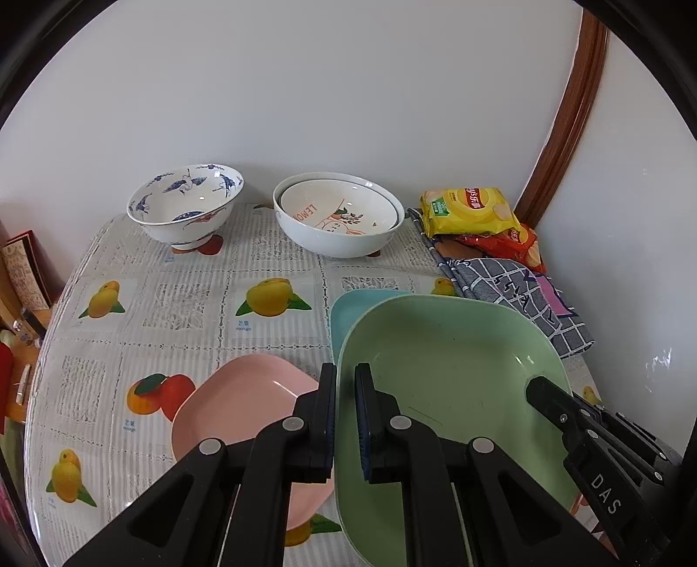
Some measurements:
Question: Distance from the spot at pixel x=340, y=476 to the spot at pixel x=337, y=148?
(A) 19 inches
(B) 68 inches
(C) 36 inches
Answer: A

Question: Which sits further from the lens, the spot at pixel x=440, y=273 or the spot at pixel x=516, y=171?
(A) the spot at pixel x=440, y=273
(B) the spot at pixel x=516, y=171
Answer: B

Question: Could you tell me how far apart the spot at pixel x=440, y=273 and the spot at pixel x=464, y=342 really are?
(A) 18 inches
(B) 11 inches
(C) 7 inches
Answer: B

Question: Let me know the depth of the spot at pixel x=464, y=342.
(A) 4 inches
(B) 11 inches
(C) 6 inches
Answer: C

